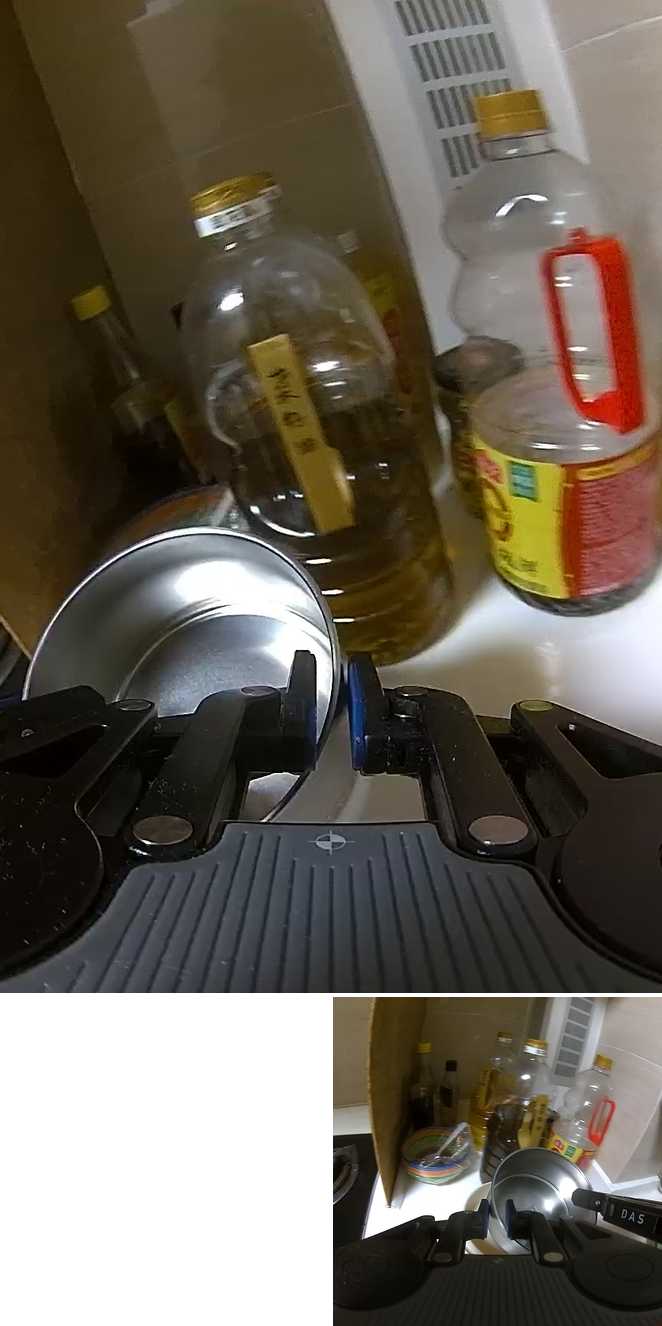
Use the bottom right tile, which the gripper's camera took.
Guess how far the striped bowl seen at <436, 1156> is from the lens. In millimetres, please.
321
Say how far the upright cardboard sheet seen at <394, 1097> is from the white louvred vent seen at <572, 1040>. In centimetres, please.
40
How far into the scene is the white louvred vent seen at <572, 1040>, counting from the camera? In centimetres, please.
35
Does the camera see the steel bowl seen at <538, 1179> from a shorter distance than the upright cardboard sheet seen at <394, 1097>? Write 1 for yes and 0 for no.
1
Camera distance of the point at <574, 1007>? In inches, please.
12
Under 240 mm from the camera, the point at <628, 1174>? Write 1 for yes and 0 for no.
0
